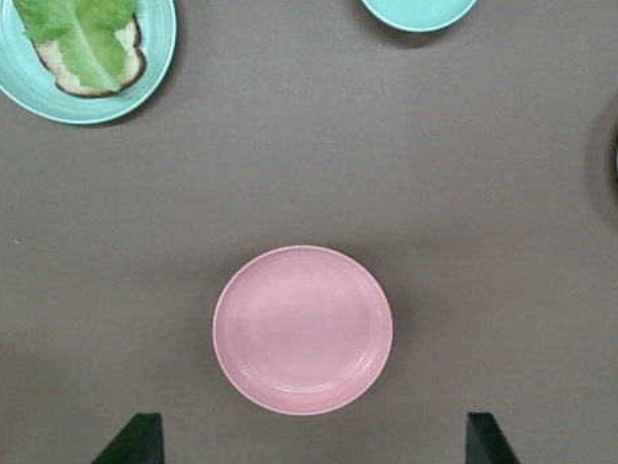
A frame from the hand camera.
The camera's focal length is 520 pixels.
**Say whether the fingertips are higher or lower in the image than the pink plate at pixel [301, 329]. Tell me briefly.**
The fingertips are lower in the image.

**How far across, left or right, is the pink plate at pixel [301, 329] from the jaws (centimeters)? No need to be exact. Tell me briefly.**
Probably 4 centimeters left.

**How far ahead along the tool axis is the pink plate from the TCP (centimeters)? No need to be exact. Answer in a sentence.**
It's 42 centimeters.

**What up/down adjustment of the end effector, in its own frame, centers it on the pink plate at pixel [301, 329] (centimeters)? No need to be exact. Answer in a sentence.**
Go 9 centimeters down.

